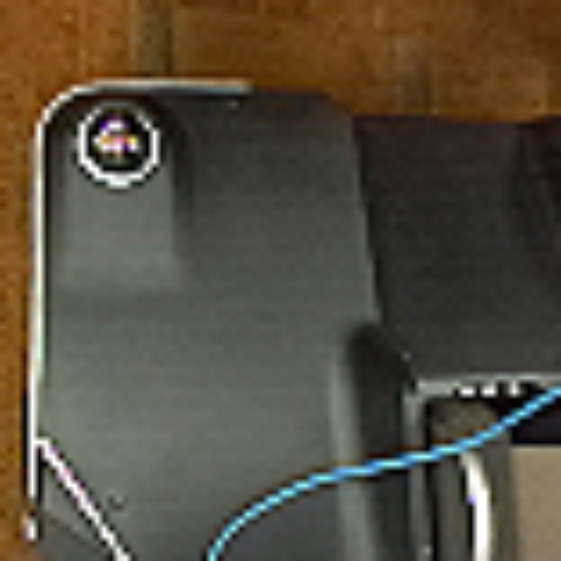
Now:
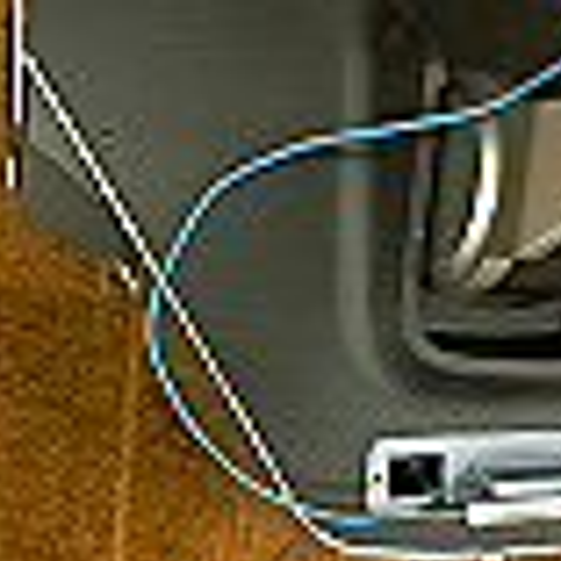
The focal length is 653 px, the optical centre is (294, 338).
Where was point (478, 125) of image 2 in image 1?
[463, 460]
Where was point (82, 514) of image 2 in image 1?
out of view
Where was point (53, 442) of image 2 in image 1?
out of view
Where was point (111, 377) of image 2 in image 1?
out of view
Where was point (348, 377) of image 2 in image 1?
out of view
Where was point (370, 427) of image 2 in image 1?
out of view
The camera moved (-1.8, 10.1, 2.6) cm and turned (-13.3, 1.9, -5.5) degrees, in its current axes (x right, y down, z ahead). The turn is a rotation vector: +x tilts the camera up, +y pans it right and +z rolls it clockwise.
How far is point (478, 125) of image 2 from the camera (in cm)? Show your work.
Same point in image 1: (463, 460)
Lens distortion: small
With the camera's turn undone = (463, 460) rotated by (13.3, -1.9, 5.5) degrees = (432, 321)
Disparity in y = 321 - 125 = 196 px
Pixels from centre = 321 - 338 = -17 px
Depth = (focal length * move down - pixels from centre * move ahead) / disparity = (653 * 10.1 - (-17) * 2.6) / 196 = (6595.3 - (-44.2)) / 196 = 6639.5 / 196 = 33.9 cm
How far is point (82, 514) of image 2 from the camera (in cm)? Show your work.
Same point in image 1: out of view, so can't triangulate
Estimated depth: about 73.2 cm
